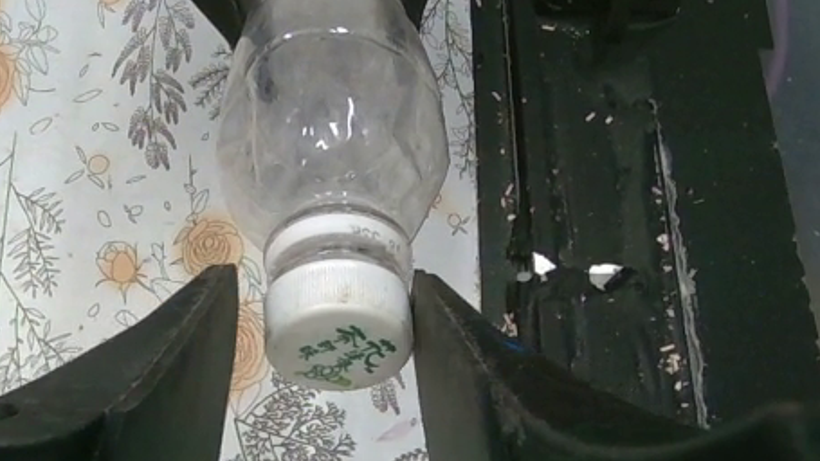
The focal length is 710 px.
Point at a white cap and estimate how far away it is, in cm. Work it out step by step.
Location: (337, 316)
Edges: (265, 324), (411, 324)
Apparent size = 411 - 265 = 146 px
Real size ≈ 2.8 cm
Distance = focal length · real size / apparent size = 710 · 2.8 / 146 = 13.6 cm
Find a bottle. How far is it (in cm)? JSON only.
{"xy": [334, 139], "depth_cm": 15.6}
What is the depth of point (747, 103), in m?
0.329
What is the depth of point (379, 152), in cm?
15.6
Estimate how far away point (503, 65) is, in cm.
33.8
